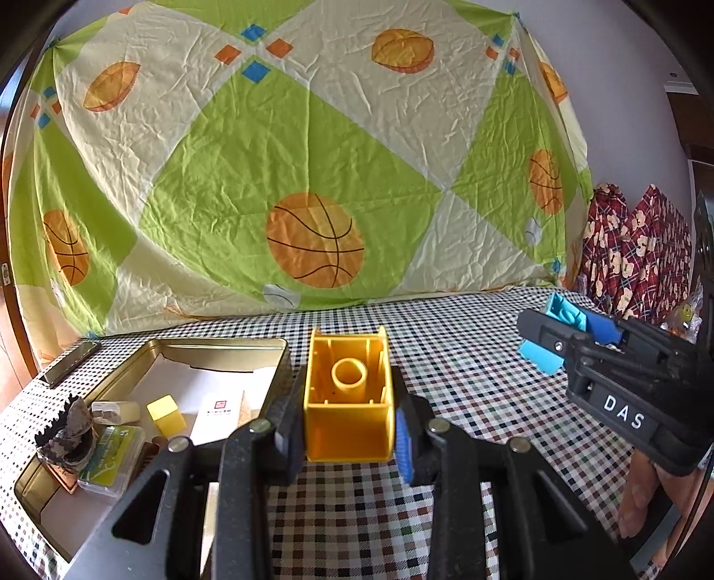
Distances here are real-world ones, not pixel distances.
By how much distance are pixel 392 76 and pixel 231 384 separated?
1.785 feet

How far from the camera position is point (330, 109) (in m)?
0.357

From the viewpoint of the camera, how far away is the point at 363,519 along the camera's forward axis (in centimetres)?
13.9

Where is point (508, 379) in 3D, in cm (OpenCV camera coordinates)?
(18.5, 8.6, 27.0)

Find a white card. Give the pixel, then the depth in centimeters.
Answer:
[218, 412], 20.0 centimeters

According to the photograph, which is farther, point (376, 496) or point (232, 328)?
point (232, 328)

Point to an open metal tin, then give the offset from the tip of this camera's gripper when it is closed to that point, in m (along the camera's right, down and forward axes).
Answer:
[187, 348], offset (-0.201, 0.019, 0.164)

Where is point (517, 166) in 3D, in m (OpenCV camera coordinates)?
(0.364, -0.299, 0.452)

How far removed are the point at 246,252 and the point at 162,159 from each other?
0.224 metres

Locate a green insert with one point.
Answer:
[114,460]

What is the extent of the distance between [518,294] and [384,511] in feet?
1.704

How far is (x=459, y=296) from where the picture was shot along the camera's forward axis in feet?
1.701

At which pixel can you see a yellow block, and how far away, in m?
[347,397], 0.100 m

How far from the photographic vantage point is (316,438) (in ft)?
0.302

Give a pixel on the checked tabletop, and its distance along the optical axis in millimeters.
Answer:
(468,383), 272 millimeters

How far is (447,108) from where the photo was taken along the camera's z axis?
0.391 metres

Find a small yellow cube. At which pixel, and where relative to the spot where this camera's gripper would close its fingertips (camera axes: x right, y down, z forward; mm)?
(165, 412), offset (-168, 64, 64)

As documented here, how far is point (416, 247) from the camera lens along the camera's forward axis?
46.6 cm

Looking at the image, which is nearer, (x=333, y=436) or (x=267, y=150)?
(x=333, y=436)

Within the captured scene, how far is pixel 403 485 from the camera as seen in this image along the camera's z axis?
0.165 metres

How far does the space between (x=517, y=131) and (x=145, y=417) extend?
0.800 meters

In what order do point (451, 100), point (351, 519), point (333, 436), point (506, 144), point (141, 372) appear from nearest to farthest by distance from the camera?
point (333, 436), point (351, 519), point (141, 372), point (451, 100), point (506, 144)

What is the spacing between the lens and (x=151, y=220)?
354 mm
